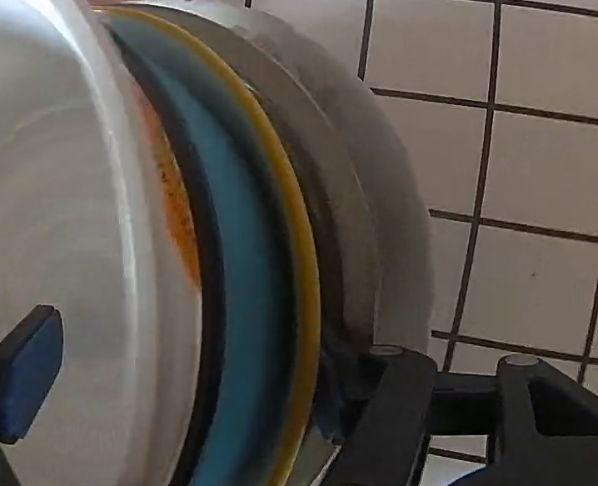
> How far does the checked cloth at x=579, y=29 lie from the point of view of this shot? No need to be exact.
20 cm, roughly.
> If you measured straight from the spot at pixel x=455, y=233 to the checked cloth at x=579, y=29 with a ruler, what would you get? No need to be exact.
I get 9 cm.
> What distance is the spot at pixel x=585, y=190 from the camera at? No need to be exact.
Estimated at 20 cm.
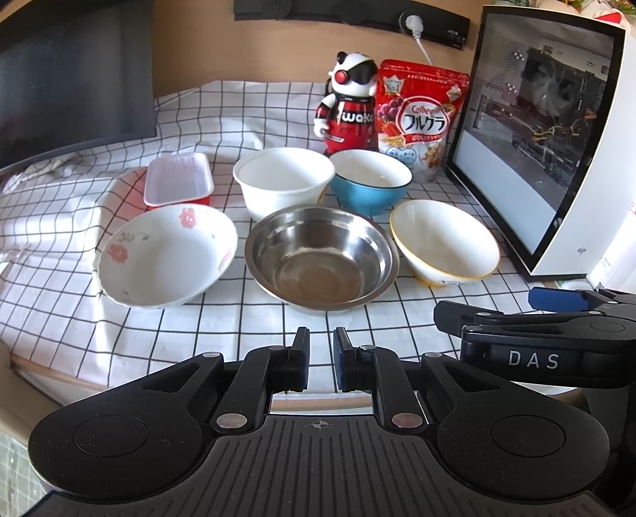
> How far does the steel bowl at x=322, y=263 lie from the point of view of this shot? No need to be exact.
38 cm, roughly.
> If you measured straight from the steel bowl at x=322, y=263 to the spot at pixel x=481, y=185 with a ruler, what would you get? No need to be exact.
I get 37 cm.
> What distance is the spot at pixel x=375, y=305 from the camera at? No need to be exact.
Estimated at 34 cm.
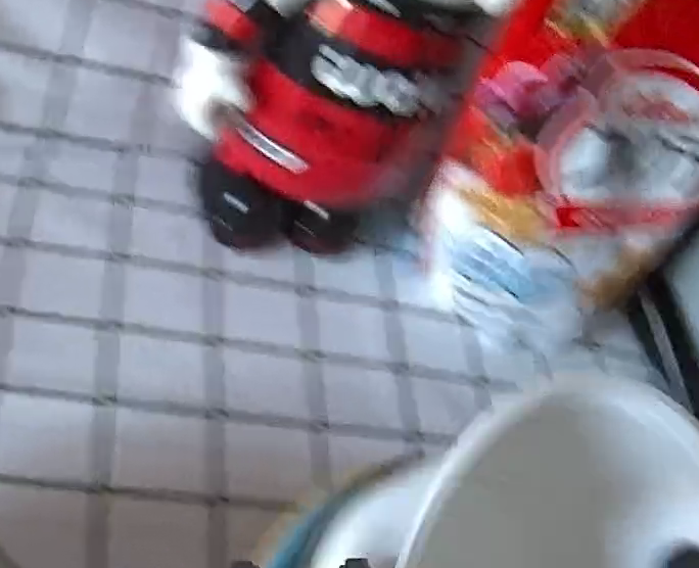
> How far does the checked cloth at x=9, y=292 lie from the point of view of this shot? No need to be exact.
31 cm, roughly.
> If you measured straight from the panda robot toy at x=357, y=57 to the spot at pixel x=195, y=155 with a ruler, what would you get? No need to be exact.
I get 14 cm.
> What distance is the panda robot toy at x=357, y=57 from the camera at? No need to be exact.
Estimated at 29 cm.
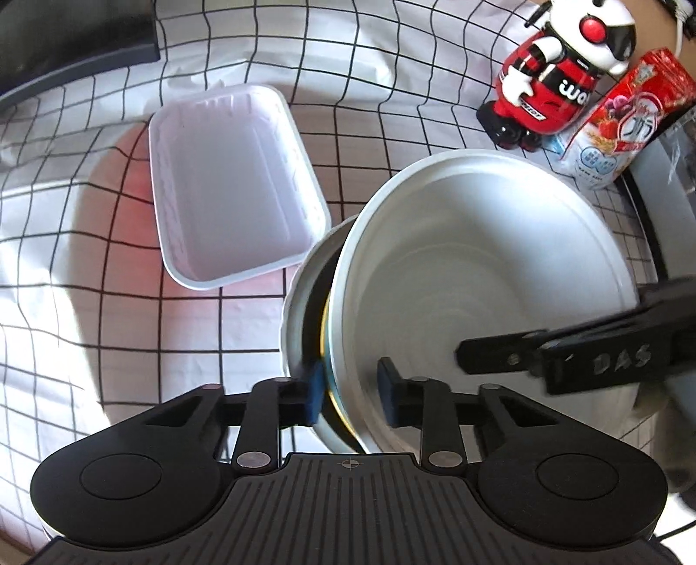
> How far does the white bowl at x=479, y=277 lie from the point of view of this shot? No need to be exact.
16 cm, roughly.
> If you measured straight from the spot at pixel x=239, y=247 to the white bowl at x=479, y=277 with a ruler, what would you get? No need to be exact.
I get 16 cm.
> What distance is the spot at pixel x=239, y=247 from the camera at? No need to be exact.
Estimated at 23 cm.
